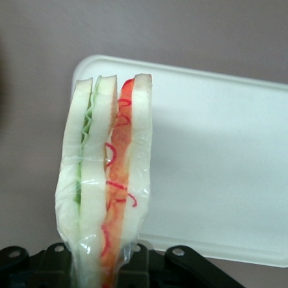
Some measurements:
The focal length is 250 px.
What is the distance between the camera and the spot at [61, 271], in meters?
0.095
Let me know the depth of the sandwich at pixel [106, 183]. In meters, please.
0.116
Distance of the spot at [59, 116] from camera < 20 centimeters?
no
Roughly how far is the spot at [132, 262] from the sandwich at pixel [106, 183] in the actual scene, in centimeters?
3.6
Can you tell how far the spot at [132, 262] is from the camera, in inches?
4.2
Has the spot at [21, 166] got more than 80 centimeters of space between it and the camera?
no
